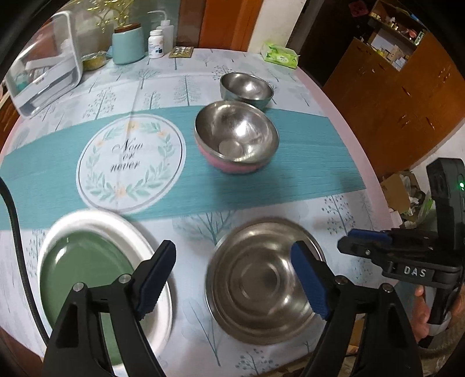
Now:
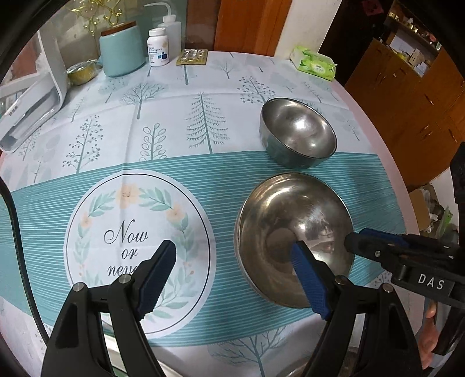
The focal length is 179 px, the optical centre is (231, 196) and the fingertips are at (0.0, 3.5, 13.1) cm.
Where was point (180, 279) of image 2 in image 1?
[160, 168]
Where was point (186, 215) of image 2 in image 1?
[169, 134]
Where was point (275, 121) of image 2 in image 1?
[230, 84]
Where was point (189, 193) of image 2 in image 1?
[172, 124]
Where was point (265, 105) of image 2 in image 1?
[224, 75]
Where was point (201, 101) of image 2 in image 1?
[185, 79]
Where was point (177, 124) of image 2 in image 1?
[168, 91]
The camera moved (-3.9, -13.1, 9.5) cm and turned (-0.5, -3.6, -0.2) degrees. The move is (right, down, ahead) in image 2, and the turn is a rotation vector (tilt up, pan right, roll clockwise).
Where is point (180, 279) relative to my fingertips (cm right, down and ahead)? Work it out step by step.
Match in image 1: (160, 168)
Lens distortion: too large to triangulate
Depth ~ 16.6 cm
Right of the camera ~ -5.2 cm
Down from the camera ~ 8.5 cm
Offset = (right, down, depth) - fingertips = (-5.2, 8.5, 16.6) - (0.0, 3.5, 13.1) = (-5.2, 5.0, 3.5) cm
Between the fingers? no
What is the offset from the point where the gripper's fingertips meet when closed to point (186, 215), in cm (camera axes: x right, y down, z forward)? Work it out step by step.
Match in image 1: (169, 134)
Lens distortion: too large to triangulate
Depth ~ 19.5 cm
Right of the camera = (x - centre x) * depth / focal length = (186 - 231) * 19.5 / 179 = -4.9 cm
Down from the camera = (y - centre y) * depth / focal length = (215 - 196) * 19.5 / 179 = 2.1 cm
Offset = (right, down, depth) - fingertips = (-4.9, 2.1, 19.5) - (0.0, 3.5, 13.1) = (-4.9, -1.4, 6.4) cm
Between the fingers? no
